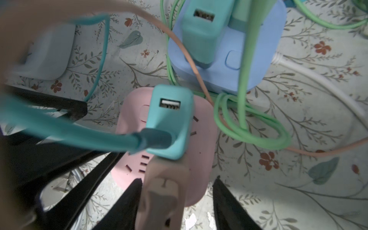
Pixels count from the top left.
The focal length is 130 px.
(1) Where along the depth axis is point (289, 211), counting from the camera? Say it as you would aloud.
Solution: Five inches.
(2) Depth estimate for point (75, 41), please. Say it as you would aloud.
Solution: Seven inches.
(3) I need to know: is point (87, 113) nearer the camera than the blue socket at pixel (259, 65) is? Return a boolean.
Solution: False
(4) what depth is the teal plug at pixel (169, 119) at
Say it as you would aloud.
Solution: Three inches.
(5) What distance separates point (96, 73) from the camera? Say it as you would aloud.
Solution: Seven inches.
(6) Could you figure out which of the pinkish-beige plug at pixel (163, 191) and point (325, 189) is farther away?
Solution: Point (325, 189).
